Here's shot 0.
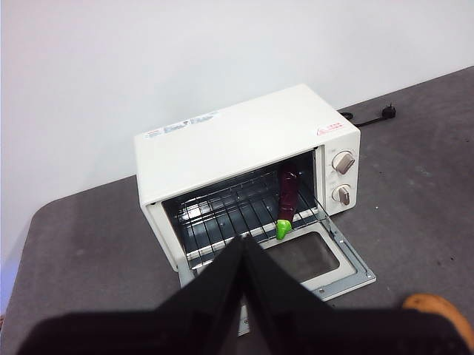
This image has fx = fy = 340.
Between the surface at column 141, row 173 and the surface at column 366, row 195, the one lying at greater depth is the surface at column 366, row 195.
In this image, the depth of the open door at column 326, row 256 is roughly 24.2 inches.
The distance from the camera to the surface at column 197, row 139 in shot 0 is 23.5 inches.
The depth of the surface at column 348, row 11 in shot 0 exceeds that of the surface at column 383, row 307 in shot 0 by 11.3 inches.
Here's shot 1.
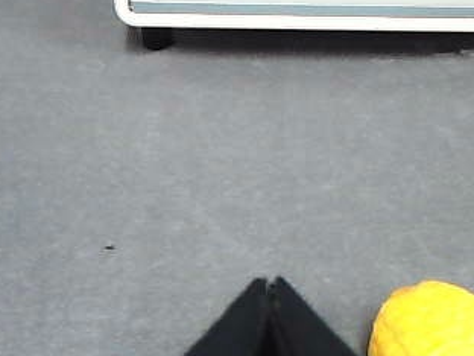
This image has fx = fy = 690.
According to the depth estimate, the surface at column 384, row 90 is 15.5 inches from the camera.
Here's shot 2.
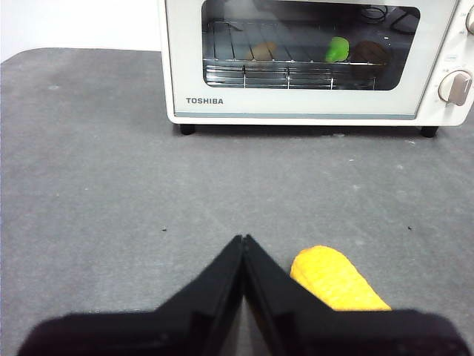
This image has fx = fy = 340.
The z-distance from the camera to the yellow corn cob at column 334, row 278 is 8.3 inches.
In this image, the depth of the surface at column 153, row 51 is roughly 27.7 inches.
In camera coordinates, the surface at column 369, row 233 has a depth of 11.9 inches.
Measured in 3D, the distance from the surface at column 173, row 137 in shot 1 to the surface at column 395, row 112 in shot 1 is 4.9 inches.
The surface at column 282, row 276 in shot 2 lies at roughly 3.7 inches from the camera.
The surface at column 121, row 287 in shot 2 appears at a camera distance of 9.6 inches.
